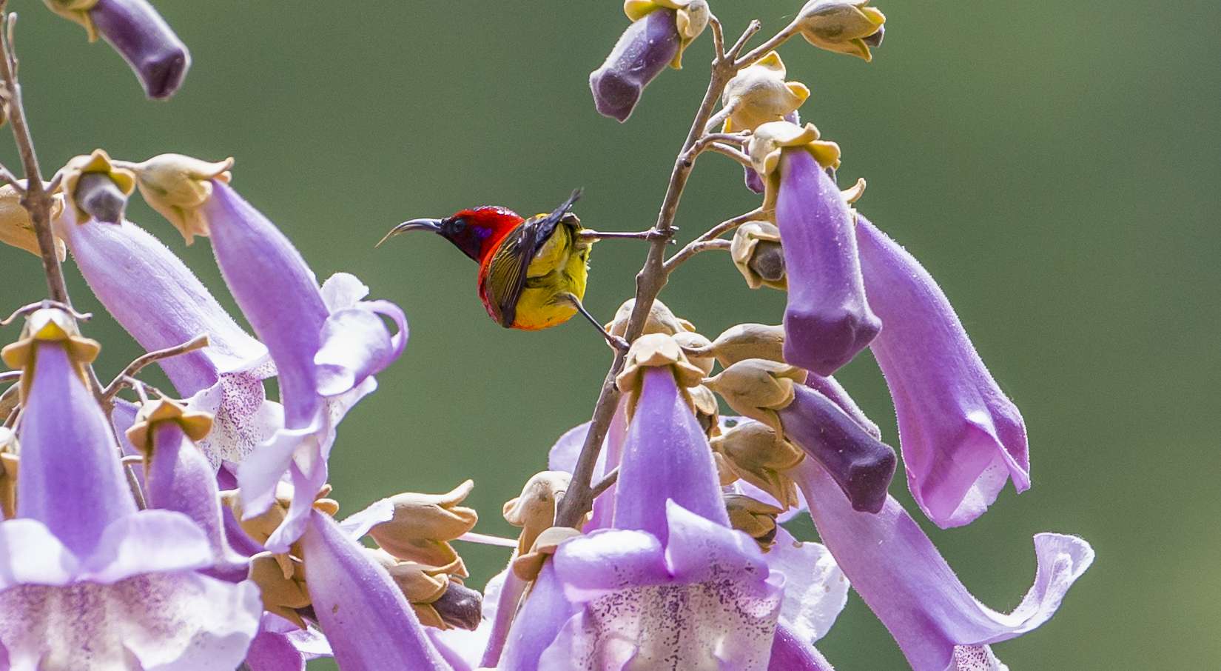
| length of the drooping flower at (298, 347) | 5.6 cm |
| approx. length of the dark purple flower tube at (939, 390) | 5.5 cm |
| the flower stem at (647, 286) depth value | 39.7 cm |
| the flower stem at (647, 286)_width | 0.4 cm |
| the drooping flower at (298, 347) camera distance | 36.3 cm |
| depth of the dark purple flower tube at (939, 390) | 38.8 cm |
